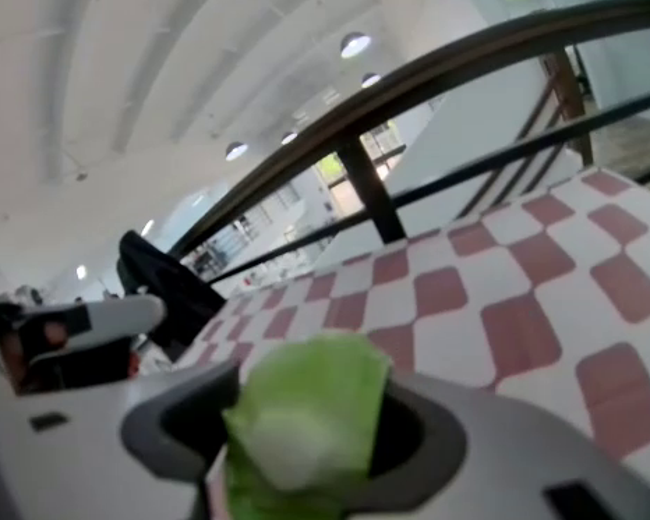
**Depth reading at the surface at x=253, y=75?**
roughly 3.45 meters

**Depth check: is the surface at x=219, y=317 in front of the surface at x=170, y=124 from the camera's point of view? Write 1 for yes and 0 for no.**
1

**Give the 3D distance separating the surface at x=147, y=115 and the surface at x=239, y=71.**
roughly 1.98 meters

**Need to know how much deeper the surface at x=147, y=115 is than the surface at x=360, y=101.**
roughly 2.10 meters

